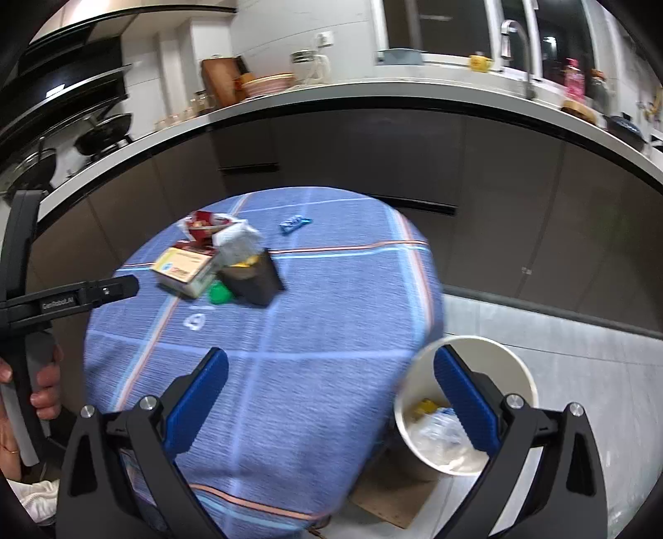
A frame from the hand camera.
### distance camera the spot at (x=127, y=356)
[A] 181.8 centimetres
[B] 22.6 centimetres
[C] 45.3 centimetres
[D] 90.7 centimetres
[B] 22.6 centimetres

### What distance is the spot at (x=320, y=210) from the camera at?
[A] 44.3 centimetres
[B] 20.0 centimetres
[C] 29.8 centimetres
[A] 44.3 centimetres

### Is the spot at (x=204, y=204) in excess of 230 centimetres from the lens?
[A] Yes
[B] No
[B] No

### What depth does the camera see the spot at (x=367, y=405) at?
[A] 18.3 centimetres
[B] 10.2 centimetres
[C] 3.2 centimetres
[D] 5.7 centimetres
[A] 18.3 centimetres

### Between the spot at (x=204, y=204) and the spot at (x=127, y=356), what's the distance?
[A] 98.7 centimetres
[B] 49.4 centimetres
[A] 98.7 centimetres

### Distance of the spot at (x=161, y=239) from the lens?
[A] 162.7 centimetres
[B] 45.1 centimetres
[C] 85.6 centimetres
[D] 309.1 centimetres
[B] 45.1 centimetres

